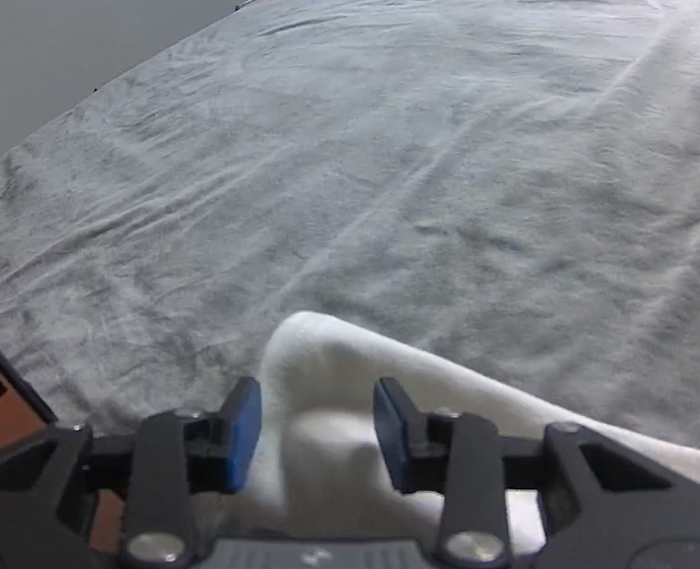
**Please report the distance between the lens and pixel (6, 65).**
40.5 in

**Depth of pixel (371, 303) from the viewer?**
9.9 in

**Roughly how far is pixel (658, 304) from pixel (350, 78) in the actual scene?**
13.5 in

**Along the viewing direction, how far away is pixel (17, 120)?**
43.2 in

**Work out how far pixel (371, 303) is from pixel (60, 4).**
50.5 in

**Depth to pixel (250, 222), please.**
12.9 in

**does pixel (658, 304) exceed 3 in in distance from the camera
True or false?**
true

